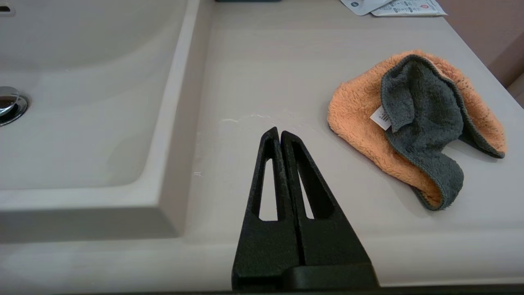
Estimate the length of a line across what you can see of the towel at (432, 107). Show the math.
Actual span ≈ 12.2 cm
Edge pixels: (382, 169), (461, 73)
Span in the image = √((461 − 382)² + (169 − 73)²) = 124 px
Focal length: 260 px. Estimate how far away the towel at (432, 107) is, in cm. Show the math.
Depth = focal length × actual span / span in the image = 260 × 12.2 / 124 = 25.6 cm
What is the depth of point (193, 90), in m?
0.27
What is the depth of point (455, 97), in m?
0.24
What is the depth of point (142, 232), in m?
0.21
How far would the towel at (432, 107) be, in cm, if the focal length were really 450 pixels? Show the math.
Depth = focal length × actual span / span in the image = 450 × 12.2 / 124 = 44.3 cm
